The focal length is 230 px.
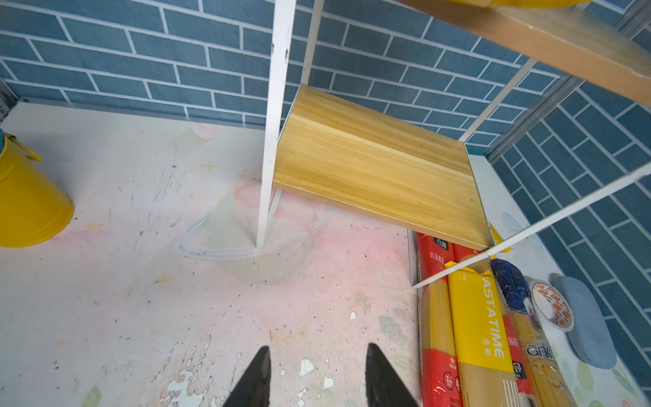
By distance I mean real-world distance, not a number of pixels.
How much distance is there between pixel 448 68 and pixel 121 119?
0.686 metres

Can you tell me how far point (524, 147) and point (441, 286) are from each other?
545 mm

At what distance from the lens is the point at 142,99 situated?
0.475m

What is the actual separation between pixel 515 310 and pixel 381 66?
51.0cm

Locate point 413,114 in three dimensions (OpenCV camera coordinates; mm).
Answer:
(246, -248, 589)

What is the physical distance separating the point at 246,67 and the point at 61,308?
0.456 metres

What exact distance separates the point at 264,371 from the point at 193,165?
0.442 meters

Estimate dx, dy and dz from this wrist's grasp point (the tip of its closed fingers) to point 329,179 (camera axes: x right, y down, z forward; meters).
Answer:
(0.012, -0.092, 0.179)

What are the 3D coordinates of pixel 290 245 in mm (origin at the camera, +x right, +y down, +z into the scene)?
(-49, 46, 399)

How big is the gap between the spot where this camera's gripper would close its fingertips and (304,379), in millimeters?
262

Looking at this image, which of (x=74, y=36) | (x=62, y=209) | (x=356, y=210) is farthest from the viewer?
(x=74, y=36)

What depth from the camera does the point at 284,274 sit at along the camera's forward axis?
37.1 centimetres

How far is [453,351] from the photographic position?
34.2cm

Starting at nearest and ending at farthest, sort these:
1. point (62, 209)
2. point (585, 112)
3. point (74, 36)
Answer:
point (62, 209), point (74, 36), point (585, 112)

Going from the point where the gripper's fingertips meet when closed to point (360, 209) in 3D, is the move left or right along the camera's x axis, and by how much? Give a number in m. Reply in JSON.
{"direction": "right", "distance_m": 0.049}

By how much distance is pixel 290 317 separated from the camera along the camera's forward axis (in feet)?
1.121

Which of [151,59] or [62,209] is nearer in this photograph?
[62,209]

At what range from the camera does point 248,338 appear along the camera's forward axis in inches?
12.39

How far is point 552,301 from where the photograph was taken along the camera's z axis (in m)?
0.464

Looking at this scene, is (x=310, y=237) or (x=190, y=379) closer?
(x=190, y=379)

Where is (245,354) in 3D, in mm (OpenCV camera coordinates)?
(-97, 171, 304)

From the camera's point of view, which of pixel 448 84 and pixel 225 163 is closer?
pixel 225 163

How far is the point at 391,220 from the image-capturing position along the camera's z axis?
27.5 cm

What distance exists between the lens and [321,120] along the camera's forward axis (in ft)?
1.073

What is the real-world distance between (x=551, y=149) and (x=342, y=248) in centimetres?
62.5

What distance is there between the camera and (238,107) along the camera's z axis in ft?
1.687

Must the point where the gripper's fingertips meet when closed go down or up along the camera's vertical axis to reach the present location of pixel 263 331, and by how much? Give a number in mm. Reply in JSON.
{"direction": "down", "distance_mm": 100}
